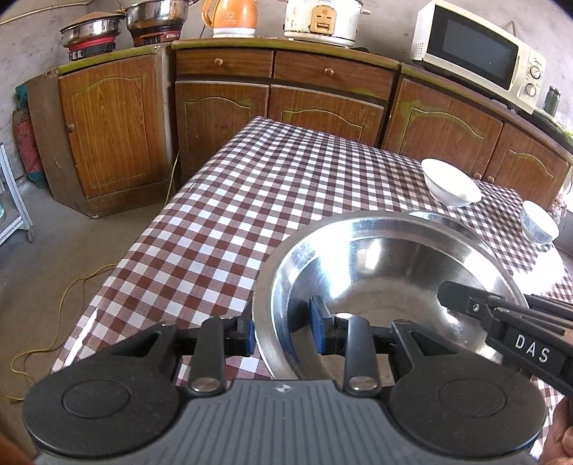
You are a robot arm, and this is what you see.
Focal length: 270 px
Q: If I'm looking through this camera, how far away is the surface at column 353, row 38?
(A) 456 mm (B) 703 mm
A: (B) 703 mm
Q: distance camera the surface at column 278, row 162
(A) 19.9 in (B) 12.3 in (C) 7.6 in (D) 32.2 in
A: (A) 19.9 in
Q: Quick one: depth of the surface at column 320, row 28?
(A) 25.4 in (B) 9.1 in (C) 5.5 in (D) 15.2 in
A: (A) 25.4 in
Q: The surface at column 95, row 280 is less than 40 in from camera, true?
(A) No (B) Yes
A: (B) Yes
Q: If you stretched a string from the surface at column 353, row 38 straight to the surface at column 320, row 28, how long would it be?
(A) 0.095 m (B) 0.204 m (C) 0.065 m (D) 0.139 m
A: (D) 0.139 m
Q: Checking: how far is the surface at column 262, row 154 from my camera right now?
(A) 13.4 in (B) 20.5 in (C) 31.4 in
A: (B) 20.5 in
